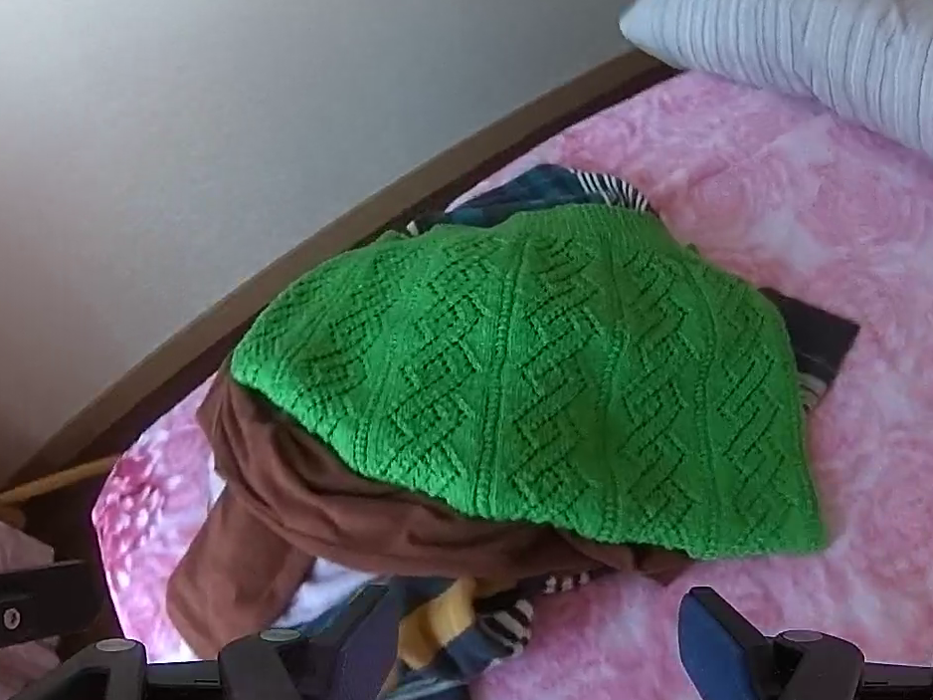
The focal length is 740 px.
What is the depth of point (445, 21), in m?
1.361
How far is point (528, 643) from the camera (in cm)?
47.0
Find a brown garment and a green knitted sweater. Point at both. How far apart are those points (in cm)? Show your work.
Brown garment: at (293, 506), depth ≈ 46.2 cm
Green knitted sweater: at (559, 366), depth ≈ 47.2 cm
Offset in the image plane ≈ 19.5 cm
Depth offset = 47.2 - 46.2 = 1.0 cm
Total distance = √(offset in the image plane² + depth offset²) = √(19.5² + 1.0²) = 19.5 cm
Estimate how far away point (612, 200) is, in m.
0.627
